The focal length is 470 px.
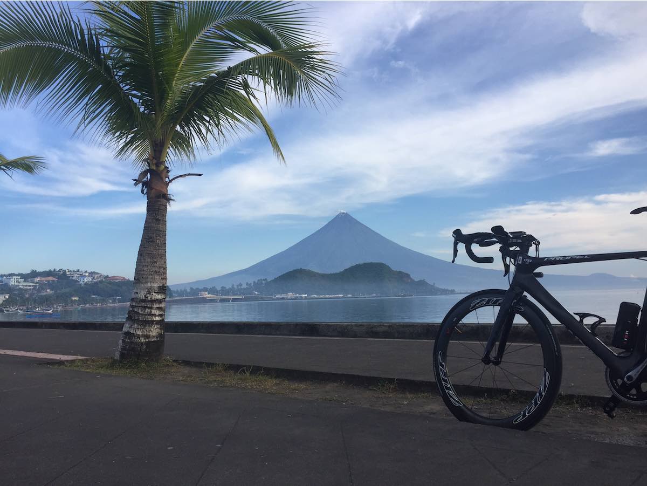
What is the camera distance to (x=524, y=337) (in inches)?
285

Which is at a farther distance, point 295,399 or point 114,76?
point 114,76

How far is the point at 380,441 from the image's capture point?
9.30 feet

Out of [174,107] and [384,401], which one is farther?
[174,107]

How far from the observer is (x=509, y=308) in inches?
126

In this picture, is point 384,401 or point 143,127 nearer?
point 384,401

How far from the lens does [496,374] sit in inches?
193

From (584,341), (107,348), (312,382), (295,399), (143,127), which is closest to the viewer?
(584,341)

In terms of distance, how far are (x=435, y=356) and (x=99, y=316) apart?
220 ft

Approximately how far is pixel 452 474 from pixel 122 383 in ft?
11.9

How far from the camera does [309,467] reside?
2465mm

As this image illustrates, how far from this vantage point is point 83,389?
4.51 metres

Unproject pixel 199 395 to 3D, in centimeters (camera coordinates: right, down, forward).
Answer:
(-111, 136, 419)

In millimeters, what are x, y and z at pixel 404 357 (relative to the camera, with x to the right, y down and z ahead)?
(1092, 1538, 6309)

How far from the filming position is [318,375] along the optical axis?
534 centimetres

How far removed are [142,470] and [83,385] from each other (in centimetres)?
264

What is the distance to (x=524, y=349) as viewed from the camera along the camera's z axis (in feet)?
21.5

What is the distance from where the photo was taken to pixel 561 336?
7324 mm

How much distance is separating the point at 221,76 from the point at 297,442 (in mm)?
5527

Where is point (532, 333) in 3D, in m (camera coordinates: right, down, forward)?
(3.23, 1.39, 7.24)

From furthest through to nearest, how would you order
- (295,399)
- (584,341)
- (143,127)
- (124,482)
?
(143,127)
(295,399)
(584,341)
(124,482)

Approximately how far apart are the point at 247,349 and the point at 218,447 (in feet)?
16.1

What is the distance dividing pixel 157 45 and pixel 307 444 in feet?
19.2
